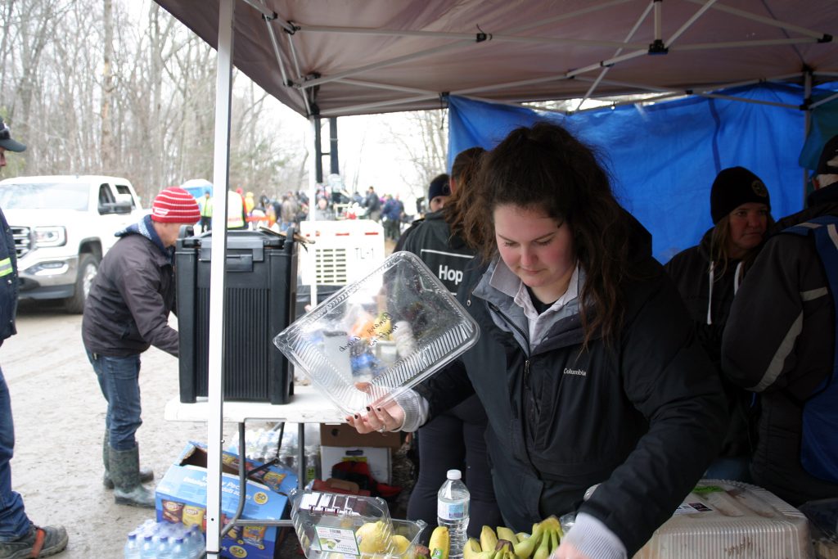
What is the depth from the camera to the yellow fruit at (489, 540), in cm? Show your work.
Opposite edges: (487, 526), (487, 551)
True span parallel to the image plane: about 6.6 cm
Span in pixels = 551 - 526 = 25 px
Focal length: about 660 px
Depth = focal length * true span / span in pixels = 660 * 6.6 / 25 = 174.2 cm
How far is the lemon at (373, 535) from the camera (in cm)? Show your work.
Opposite edges: (355, 533), (390, 533)
True span parallel to the image plane: about 9.4 cm
Span in pixels = 390 - 355 = 35 px
Depth = focal length * true span / span in pixels = 660 * 9.4 / 35 = 177.3 cm
